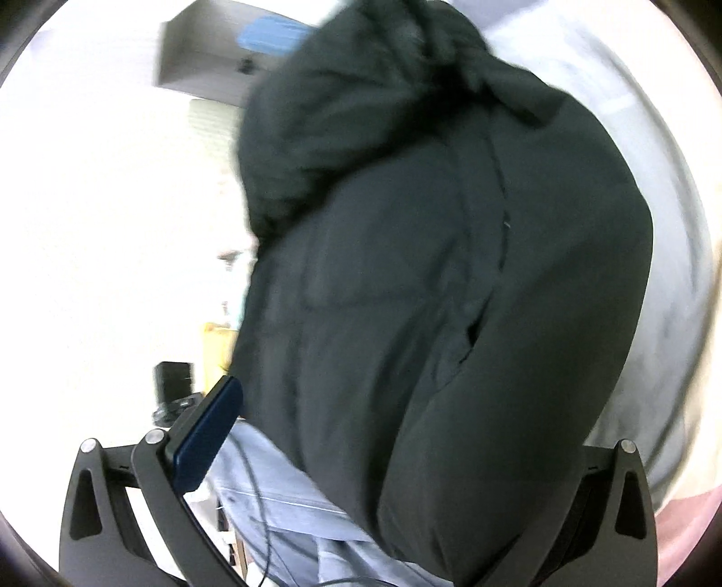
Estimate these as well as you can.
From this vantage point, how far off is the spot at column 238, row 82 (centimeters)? Around 108.3 centimeters.
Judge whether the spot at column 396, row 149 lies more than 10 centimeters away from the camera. Yep.
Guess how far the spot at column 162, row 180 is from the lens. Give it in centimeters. Around 89.2 centimeters.
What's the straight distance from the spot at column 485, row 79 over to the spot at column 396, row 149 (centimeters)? Around 9.2 centimeters.
